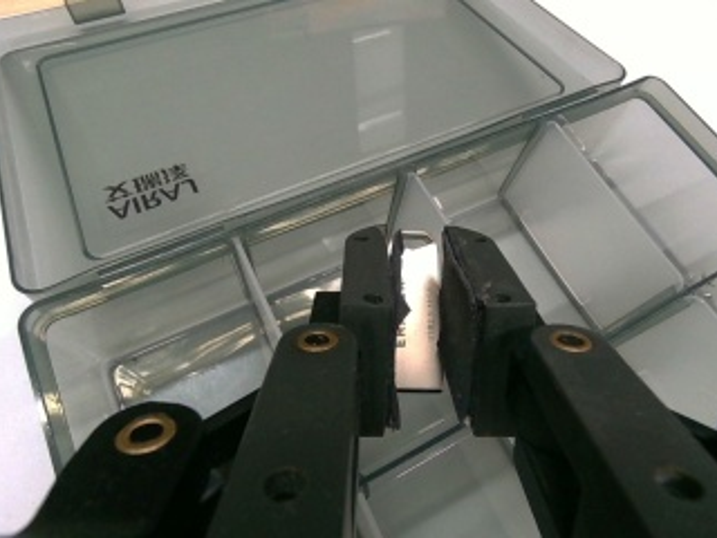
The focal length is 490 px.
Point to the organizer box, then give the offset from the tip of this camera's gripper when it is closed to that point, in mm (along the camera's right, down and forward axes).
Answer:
[301,124], offset (-36, -55, 69)

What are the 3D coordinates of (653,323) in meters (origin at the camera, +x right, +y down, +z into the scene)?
(0.100, 0.019, 0.159)

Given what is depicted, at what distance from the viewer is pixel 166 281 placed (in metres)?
0.130

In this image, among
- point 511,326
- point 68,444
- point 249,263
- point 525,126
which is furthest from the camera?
point 525,126

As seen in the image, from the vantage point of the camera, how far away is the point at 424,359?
9.5 centimetres

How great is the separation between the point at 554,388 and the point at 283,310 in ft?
0.341

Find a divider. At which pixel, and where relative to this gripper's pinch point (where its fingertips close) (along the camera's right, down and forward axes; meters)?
(258, 292), offset (-0.038, 0.003, 0.000)

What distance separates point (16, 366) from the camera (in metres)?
0.142

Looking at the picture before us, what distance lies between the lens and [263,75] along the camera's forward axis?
0.623ft

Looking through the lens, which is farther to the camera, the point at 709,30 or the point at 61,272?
the point at 709,30

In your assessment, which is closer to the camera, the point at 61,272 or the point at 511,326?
the point at 511,326

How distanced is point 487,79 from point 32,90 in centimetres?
16.9

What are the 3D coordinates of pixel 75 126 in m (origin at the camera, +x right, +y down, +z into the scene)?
(-0.096, -0.049, 0.170)

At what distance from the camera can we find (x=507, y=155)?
0.521 ft

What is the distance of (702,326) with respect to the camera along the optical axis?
160 millimetres

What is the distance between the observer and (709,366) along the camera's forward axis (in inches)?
6.08

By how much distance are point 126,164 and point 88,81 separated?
0.146 ft

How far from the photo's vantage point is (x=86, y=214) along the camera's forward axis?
0.151 metres

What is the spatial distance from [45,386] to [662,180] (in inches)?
7.38
